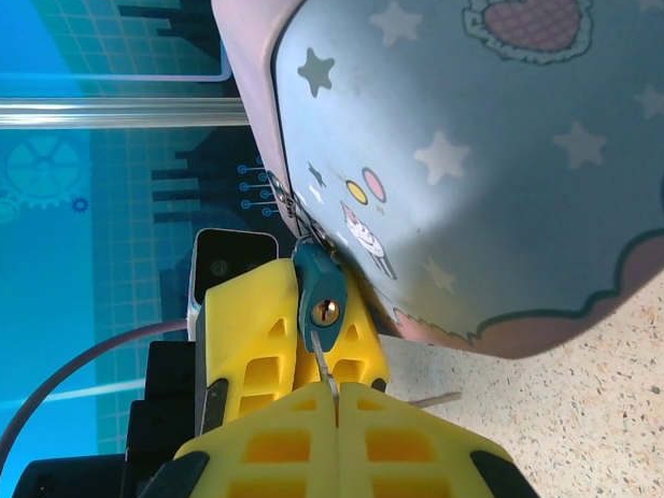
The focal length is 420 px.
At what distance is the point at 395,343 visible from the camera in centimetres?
47.2

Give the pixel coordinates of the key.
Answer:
(324, 367)

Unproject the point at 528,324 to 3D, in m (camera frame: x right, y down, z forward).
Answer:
(0.029, 0.011, 0.062)

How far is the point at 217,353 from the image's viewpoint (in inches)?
4.58

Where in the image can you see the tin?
(504, 169)

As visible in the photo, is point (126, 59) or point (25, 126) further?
point (25, 126)

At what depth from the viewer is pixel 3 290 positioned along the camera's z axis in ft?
2.256

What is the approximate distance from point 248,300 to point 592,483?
21.5 centimetres

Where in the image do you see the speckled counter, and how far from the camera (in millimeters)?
[599, 416], 209 millimeters

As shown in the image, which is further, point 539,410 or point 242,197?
point 242,197

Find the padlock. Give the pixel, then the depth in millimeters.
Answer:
(320, 290), 111 millimeters

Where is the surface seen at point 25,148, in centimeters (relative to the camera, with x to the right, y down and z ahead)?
(-54.9, -17.9, 74.7)

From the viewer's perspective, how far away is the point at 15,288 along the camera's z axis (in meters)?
0.693

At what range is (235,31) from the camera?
0.068 metres

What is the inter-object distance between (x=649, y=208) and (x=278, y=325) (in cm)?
9.0

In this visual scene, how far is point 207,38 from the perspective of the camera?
0.669m

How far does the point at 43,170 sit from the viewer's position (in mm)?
746

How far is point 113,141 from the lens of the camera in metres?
0.787

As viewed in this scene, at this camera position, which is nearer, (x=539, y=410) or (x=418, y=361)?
(x=539, y=410)

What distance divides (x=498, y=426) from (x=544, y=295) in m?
0.278

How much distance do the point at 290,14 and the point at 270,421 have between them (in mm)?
65
